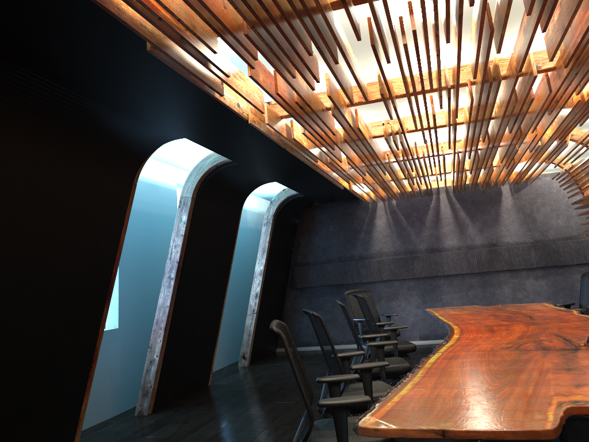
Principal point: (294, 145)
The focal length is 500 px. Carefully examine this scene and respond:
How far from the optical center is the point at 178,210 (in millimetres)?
6780

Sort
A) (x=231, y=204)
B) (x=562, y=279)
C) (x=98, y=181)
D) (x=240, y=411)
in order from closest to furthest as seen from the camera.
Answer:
(x=98, y=181), (x=240, y=411), (x=231, y=204), (x=562, y=279)

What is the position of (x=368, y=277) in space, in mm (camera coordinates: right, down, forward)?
(1572, 2781, 10648)

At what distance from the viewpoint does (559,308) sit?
6.47 meters

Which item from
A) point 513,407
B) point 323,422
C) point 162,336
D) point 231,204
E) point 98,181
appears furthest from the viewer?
point 231,204

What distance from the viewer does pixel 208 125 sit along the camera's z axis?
508cm

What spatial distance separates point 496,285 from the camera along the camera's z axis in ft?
32.6

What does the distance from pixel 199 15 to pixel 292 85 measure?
124cm

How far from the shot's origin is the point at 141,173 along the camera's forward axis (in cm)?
782

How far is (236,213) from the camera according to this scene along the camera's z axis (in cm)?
812

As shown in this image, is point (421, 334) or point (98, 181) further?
point (421, 334)

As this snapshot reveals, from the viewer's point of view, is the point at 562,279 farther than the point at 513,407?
Yes

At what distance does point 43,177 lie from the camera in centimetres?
429

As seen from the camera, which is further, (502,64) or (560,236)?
(560,236)

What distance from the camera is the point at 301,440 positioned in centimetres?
281

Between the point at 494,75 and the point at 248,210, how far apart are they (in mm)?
8353

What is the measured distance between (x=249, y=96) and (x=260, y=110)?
0.86 feet

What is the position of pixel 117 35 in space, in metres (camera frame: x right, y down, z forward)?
(-1.12, -0.69, 3.18)

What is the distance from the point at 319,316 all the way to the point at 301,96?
5.70 ft

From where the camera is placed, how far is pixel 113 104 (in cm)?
430

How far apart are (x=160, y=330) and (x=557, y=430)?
17.7 ft

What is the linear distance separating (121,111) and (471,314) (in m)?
5.20

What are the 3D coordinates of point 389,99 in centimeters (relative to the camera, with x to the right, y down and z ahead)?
(91, -44, 486)
